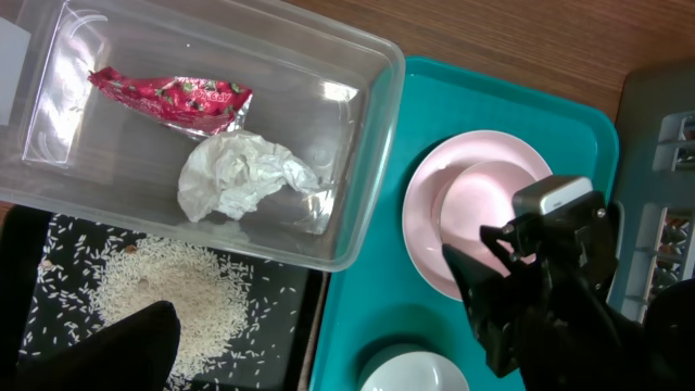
### Tell me the x, y and z of the red snack wrapper as seen from the camera, in m, with x right, y down, z forward.
-0.141, -0.085, 0.326

